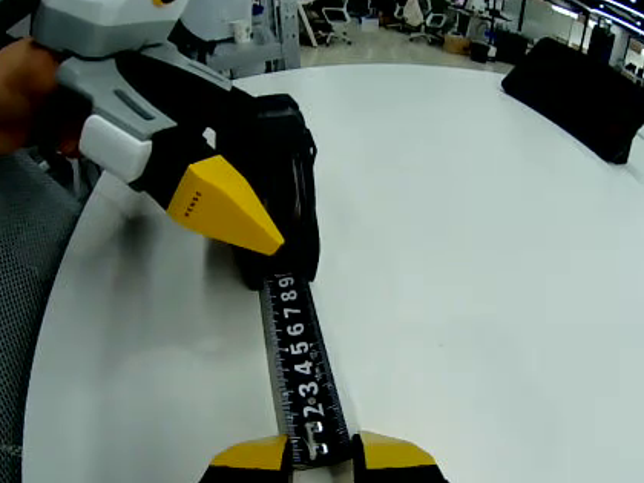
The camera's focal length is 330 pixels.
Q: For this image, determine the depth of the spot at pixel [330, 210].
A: 216 millimeters
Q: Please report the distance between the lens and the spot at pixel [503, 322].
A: 150 millimeters
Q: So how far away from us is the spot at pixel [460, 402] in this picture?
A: 123 millimeters
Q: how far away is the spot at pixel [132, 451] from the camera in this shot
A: 107 millimeters
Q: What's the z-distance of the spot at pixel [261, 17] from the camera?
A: 1208 millimeters
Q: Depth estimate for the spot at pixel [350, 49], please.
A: 3480 millimeters
